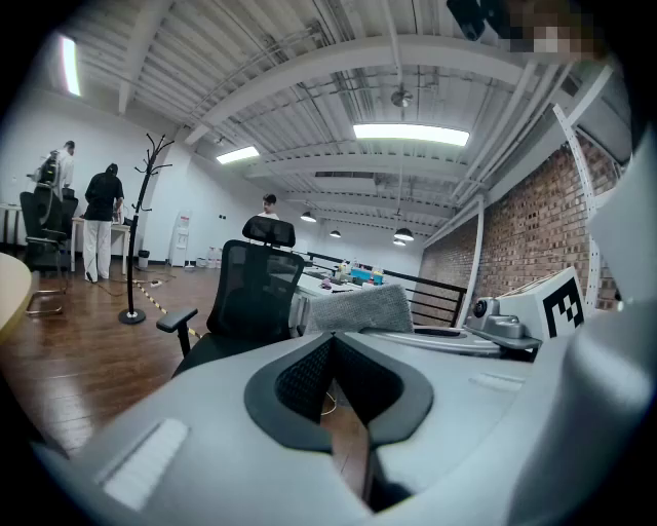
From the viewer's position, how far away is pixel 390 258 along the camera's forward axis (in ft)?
17.157

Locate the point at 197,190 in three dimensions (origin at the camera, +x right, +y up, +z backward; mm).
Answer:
(-3018, 1573, -2750)

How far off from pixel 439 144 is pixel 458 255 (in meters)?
2.333

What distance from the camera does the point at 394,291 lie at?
0.126 meters

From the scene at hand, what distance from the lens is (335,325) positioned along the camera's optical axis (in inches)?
4.93

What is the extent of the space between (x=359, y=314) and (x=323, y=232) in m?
5.394

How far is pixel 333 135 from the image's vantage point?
2.205 meters

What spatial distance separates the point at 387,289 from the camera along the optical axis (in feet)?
0.419

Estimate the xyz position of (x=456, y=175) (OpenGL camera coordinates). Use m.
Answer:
(2.098, 1.381, -1.931)

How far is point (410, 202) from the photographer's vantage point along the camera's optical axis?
383.1 centimetres

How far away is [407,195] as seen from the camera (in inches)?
137.61

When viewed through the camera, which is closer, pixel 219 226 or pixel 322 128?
pixel 322 128

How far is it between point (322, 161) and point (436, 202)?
3055 mm

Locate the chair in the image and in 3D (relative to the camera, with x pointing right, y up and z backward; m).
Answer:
(252,299), at (-0.443, -0.235, -0.823)

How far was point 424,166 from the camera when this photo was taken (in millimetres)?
2137

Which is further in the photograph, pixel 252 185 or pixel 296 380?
pixel 252 185

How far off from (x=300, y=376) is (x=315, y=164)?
3.518m

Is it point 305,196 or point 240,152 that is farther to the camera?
point 305,196

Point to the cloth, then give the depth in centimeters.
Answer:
(359, 307), 12.6 centimeters
